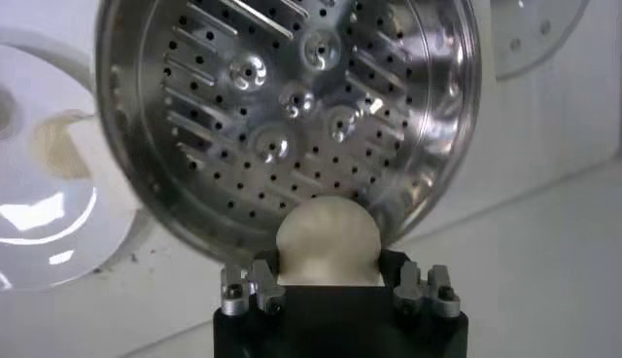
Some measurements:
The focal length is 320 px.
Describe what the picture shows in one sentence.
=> A black gripper holds a pale, rounded object at the edge of a shiny round metal steamer tray with holes, with a glossy white round object to the left on a light surface.
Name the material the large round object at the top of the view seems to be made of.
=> Shiny metal, likely stainless steel
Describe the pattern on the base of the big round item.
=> Small round holes, raised ridges and round dimples
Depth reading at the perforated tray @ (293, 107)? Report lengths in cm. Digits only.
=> 29
